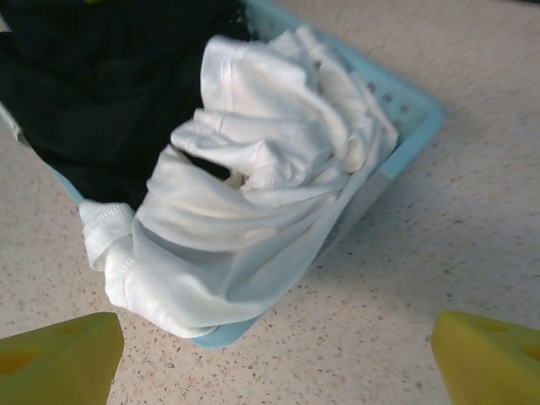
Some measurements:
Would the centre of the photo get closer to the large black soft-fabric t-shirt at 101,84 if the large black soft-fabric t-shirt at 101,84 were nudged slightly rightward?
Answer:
yes
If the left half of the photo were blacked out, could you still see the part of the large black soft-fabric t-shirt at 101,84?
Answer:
no
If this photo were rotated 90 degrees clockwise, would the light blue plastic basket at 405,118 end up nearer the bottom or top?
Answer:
bottom
